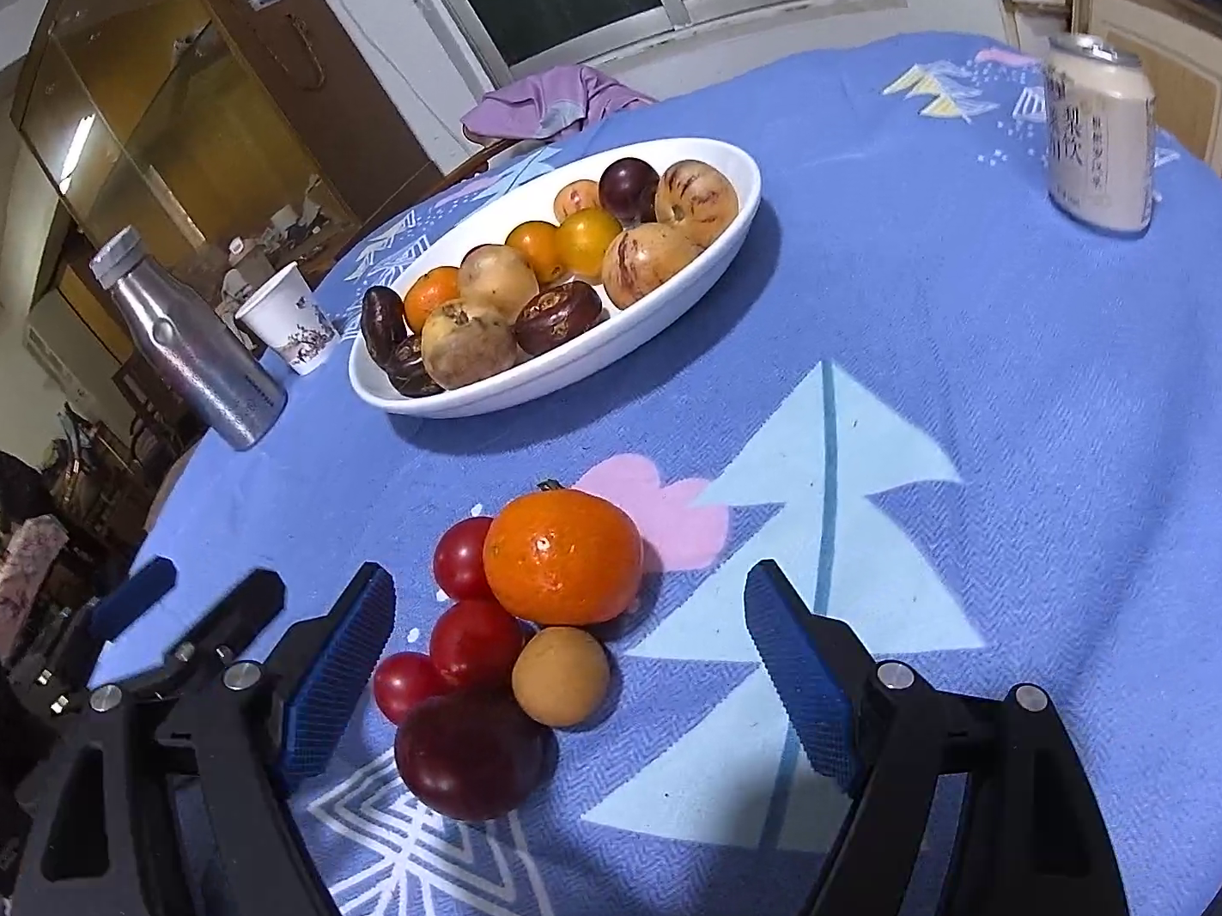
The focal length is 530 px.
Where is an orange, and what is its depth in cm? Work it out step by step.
Location: (561, 554)
Edge pixels: (483, 557), (641, 557)
Apparent size = 641 - 483 = 158 px
True size ≈ 4.3 cm
Distance from the camera = focal length · true size / apparent size = 530 · 4.3 / 158 = 14.4 cm
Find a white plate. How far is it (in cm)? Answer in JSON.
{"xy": [652, 313], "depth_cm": 19.0}
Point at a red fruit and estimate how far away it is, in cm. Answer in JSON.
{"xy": [475, 639], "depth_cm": 14.1}
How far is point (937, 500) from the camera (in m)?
0.126
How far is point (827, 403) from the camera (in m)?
0.168
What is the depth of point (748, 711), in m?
0.116
